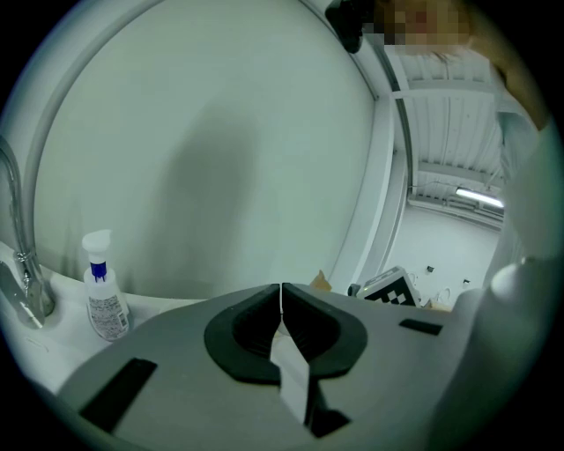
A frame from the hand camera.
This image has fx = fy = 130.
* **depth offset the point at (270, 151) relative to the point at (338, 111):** -0.165 m
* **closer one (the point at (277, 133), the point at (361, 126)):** the point at (277, 133)
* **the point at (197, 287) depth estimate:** 0.361 m
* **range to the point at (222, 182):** 0.346 m
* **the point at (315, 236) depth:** 0.680 m
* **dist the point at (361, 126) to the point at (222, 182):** 1.061 m
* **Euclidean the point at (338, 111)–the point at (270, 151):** 0.555 m
